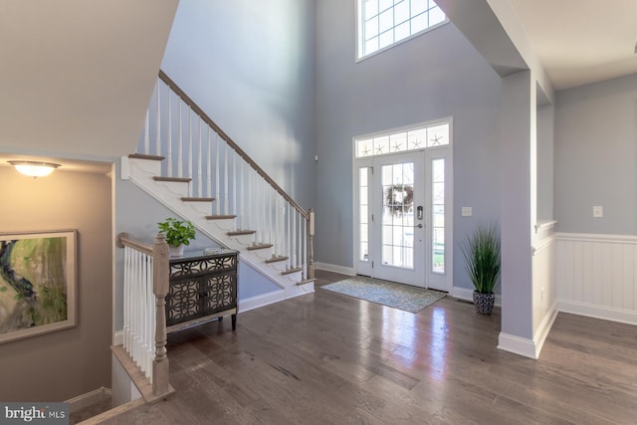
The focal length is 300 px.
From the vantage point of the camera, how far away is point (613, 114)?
3133 millimetres

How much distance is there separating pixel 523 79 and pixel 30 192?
15.3 feet

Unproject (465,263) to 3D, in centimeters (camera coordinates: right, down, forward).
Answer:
(196, 68, 395)

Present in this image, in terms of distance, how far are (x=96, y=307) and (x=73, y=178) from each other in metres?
1.43

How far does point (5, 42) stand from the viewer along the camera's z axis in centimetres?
157

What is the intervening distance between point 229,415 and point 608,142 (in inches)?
173

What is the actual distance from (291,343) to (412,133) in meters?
3.41

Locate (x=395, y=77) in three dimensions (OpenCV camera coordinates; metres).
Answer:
(1.21, -2.13, 4.65)

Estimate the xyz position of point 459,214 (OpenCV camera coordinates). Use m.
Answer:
(1.91, 0.03, 4.00)

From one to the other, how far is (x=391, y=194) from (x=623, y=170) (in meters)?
2.59

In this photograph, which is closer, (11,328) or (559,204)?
(11,328)

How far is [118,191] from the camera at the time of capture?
2633mm

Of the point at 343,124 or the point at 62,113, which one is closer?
the point at 62,113

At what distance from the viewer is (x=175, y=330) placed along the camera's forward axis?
9.12ft

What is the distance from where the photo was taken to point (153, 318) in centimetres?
210

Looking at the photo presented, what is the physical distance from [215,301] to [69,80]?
2112mm

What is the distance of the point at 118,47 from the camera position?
71.9 inches

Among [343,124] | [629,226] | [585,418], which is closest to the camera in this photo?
[585,418]

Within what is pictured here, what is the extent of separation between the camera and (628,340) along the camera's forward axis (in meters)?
2.70

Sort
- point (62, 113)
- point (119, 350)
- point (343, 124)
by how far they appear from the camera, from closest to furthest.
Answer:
point (62, 113) → point (119, 350) → point (343, 124)

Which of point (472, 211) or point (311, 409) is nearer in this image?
point (311, 409)

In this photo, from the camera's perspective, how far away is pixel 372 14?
16.7 feet

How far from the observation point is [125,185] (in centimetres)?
268
